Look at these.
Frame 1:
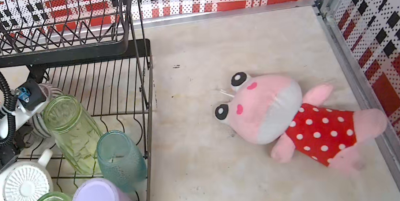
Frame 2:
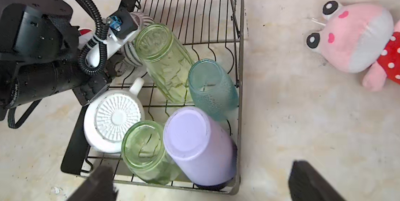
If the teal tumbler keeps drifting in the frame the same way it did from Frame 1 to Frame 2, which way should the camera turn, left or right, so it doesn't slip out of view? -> Right.
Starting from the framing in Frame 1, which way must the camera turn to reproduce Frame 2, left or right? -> Left.
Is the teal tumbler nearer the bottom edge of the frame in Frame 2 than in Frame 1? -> No.
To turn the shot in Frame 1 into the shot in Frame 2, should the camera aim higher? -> No.
